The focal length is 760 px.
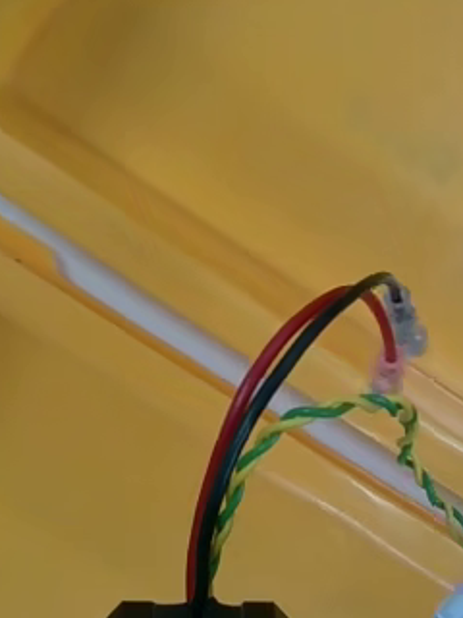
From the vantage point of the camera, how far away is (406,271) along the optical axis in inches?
11.04

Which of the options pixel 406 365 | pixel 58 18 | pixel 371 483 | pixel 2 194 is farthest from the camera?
pixel 406 365

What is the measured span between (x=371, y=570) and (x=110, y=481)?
10.7 cm

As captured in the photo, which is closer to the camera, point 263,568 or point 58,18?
point 58,18

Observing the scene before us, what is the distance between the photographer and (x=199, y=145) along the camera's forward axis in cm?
26.8

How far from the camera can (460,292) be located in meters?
0.283

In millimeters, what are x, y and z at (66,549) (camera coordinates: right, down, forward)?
(-64, 92, 297)

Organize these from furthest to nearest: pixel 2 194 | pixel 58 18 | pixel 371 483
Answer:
1. pixel 58 18
2. pixel 371 483
3. pixel 2 194

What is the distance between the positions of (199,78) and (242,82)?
1.5 cm

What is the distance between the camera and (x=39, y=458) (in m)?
0.289

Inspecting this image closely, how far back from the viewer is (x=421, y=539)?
0.238m

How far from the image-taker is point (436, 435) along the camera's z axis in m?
0.226

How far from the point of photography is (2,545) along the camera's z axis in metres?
0.296

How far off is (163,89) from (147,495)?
0.151 metres

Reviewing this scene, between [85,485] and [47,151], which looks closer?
[47,151]

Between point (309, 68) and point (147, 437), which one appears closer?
point (309, 68)

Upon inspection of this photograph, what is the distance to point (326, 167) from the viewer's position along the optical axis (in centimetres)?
27.1

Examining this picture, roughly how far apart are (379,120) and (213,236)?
72 mm

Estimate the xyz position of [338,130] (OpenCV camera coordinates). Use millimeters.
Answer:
(38, -63, 268)

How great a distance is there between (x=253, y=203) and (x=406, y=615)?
0.173 metres

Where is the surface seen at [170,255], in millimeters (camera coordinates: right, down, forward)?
(-17, -15, 211)

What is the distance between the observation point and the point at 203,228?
0.270m
